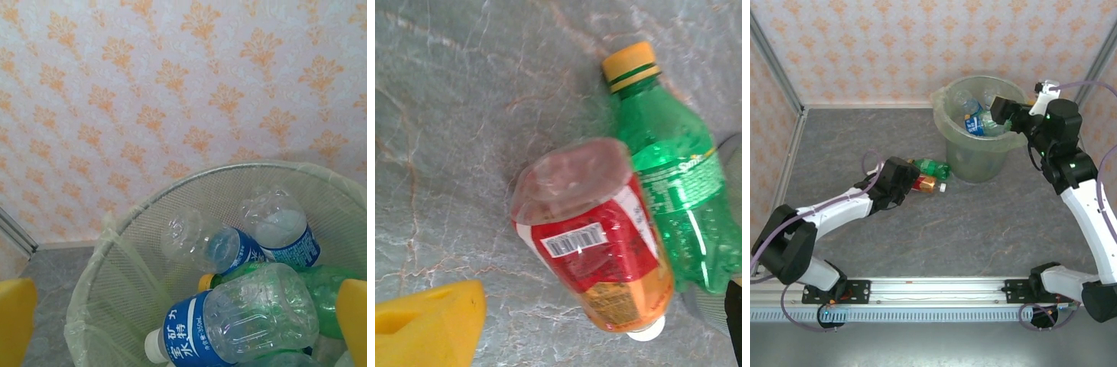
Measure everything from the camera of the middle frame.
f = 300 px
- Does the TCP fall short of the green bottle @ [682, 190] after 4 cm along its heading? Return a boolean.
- True
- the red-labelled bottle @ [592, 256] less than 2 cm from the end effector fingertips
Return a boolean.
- False
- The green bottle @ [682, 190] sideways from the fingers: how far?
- 0.044 m to the right
